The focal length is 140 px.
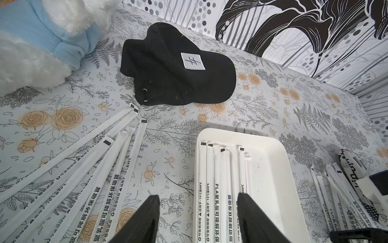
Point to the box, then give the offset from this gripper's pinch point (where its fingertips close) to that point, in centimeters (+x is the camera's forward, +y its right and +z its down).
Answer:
(266, 182), offset (17.5, 14.1, 6.1)

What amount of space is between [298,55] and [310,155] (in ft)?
1.125

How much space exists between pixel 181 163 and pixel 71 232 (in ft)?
0.520

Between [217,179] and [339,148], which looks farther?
[339,148]

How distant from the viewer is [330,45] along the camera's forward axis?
0.452m

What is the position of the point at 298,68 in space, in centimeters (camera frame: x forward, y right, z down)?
(52.3, 39.2, -19.2)

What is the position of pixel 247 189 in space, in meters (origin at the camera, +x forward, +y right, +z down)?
(0.250, 0.094, 0.115)

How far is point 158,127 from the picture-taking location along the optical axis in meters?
0.257

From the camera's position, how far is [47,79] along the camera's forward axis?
7.64 inches

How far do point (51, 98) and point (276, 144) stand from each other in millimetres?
408

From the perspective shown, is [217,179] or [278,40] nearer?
[217,179]

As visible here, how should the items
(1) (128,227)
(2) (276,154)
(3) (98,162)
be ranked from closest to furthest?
(1) (128,227)
(3) (98,162)
(2) (276,154)

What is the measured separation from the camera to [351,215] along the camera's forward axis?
29.6 cm

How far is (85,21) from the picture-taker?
19.0 cm

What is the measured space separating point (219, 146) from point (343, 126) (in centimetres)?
46.4

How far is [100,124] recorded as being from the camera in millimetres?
229

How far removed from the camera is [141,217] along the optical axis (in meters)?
0.071

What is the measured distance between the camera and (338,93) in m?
0.525
